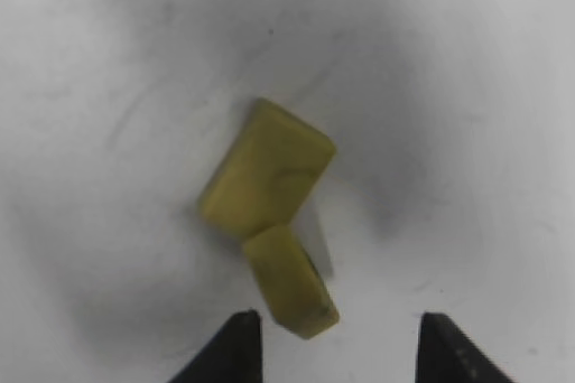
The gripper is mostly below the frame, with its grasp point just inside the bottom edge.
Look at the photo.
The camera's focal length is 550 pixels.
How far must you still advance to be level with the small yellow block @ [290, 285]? 1.4 centimeters more.
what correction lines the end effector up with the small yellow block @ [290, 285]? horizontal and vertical Go 1.1 centimeters left and 1.3 centimeters up.
